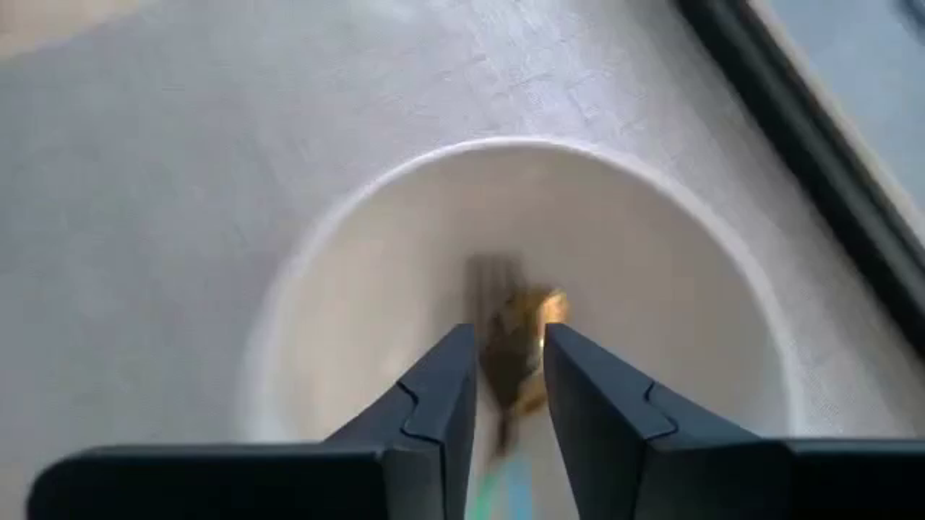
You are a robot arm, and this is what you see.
[INFO] depth to the white bowl at (362,289): 14.8 cm.
[INFO] hand lateral shift for the white bowl at (362,289): Left by 4.4 cm.
